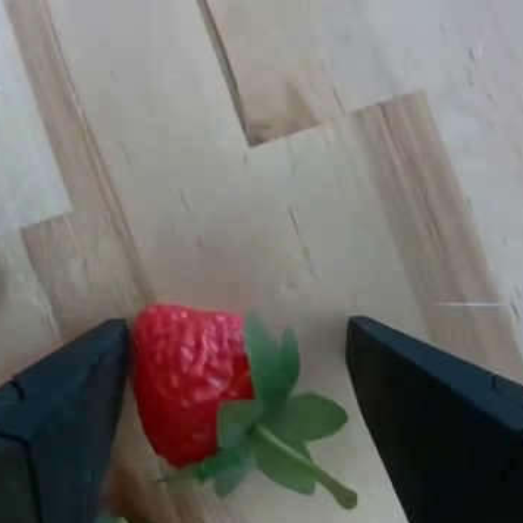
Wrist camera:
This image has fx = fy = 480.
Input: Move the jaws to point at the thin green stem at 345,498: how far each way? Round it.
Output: 0.02 metres to the right and 0.03 metres down.
